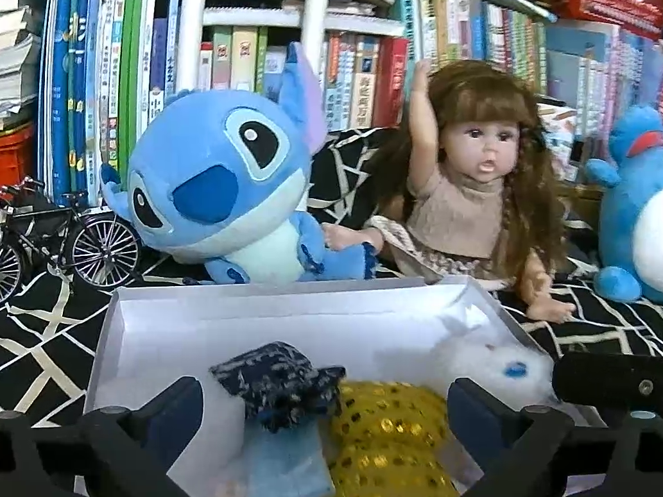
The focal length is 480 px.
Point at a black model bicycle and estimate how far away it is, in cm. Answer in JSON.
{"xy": [49, 244], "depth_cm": 37.3}
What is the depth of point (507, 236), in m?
0.433
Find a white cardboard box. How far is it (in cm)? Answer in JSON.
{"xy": [152, 314], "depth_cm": 34.3}
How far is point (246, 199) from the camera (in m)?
0.327
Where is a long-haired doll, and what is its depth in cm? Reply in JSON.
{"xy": [479, 199], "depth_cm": 42.2}
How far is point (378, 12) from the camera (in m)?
0.451
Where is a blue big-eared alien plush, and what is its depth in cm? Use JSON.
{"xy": [216, 186], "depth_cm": 31.2}
